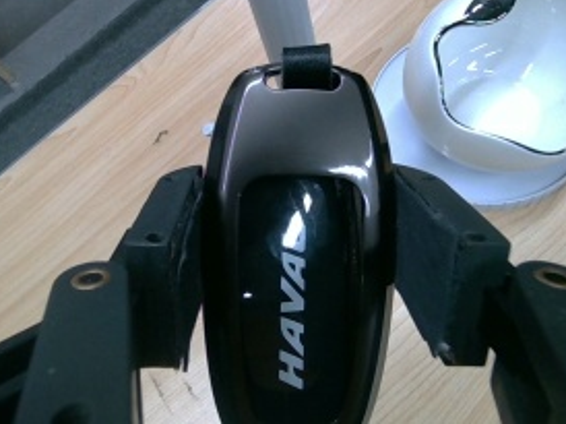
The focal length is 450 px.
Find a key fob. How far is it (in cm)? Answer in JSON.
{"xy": [296, 207], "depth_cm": 9.1}
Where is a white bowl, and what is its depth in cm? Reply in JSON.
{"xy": [515, 58], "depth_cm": 34.2}
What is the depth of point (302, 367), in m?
0.093
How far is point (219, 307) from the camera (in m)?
0.095
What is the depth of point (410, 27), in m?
0.422
